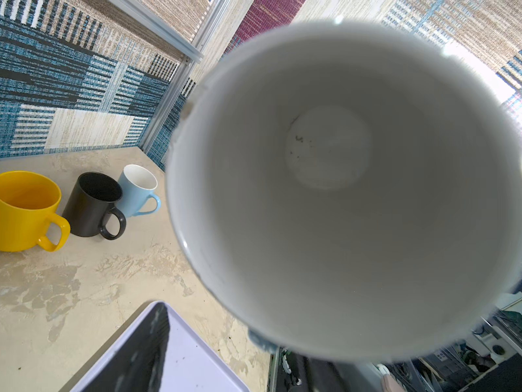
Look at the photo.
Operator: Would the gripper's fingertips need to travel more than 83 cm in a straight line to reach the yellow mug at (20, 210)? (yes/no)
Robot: No
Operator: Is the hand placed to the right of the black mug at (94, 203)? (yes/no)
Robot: Yes
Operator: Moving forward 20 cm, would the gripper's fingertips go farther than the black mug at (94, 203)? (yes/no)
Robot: No
